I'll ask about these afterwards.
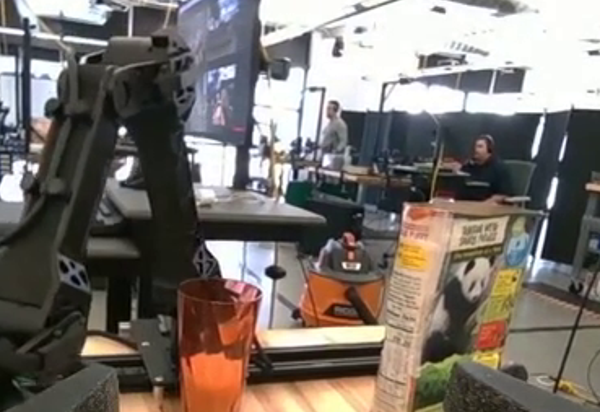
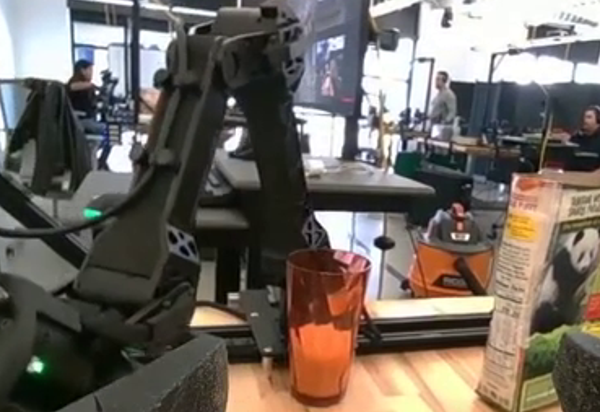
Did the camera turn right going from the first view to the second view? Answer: no
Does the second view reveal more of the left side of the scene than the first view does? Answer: yes
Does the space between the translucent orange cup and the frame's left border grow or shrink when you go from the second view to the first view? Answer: shrink
